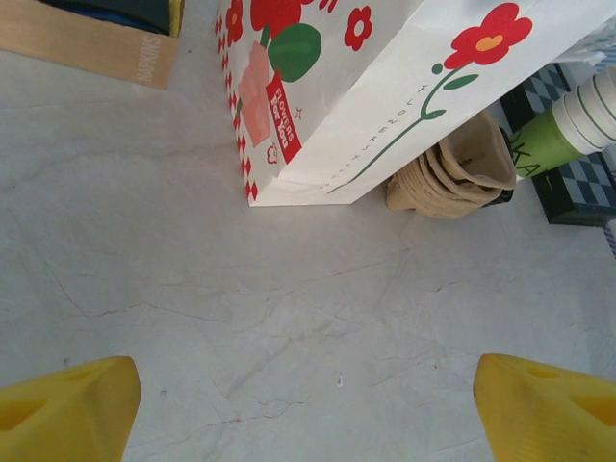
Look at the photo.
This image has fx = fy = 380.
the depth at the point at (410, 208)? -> About 38.5 centimetres
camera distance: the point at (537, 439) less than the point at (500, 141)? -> Yes
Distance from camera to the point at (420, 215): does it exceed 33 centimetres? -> Yes
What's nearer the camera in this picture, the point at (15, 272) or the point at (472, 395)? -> The point at (15, 272)
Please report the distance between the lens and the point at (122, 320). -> About 24.7 centimetres
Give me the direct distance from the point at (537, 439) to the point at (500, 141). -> About 36.6 centimetres
